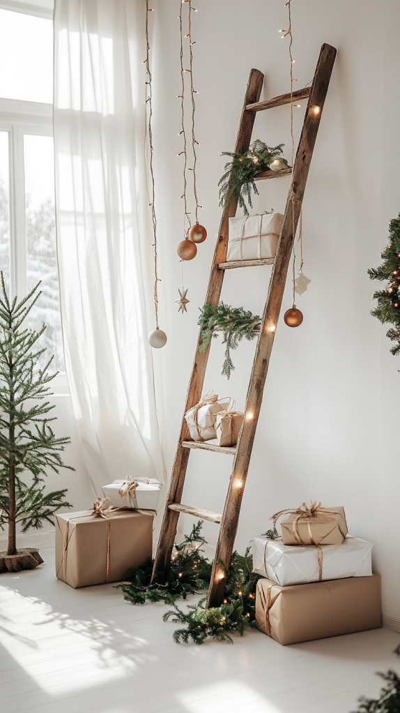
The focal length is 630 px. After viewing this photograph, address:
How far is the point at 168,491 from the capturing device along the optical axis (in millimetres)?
2957

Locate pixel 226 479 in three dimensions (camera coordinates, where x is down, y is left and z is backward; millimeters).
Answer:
(666, -141, -3428)

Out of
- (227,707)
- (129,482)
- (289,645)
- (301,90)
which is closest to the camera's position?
(227,707)

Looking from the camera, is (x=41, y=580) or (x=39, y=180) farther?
(x=39, y=180)

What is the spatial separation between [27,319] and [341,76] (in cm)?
242

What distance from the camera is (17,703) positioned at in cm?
194

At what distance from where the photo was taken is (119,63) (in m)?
4.00

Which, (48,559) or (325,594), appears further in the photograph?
(48,559)

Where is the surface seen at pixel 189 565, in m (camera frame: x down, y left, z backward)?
(0.99, 0.05, -3.00)

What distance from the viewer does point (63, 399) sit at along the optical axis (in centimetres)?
401

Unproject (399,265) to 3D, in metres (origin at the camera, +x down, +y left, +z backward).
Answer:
(-0.28, -0.62, -1.97)

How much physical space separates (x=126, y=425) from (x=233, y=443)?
1.39 m

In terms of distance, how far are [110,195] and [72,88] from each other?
683 millimetres

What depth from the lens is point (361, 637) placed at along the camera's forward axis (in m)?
2.37

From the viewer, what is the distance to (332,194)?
108 inches

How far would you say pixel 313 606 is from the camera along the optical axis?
2.33 m

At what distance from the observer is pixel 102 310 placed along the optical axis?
3947 millimetres

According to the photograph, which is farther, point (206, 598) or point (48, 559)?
point (48, 559)

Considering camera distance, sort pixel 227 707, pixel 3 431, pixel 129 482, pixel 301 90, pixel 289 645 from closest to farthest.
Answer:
pixel 227 707 < pixel 289 645 < pixel 301 90 < pixel 129 482 < pixel 3 431

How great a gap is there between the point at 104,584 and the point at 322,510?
3.94ft

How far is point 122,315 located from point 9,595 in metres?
1.78

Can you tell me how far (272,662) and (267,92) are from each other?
251 centimetres

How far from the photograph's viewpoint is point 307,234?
2.86 metres
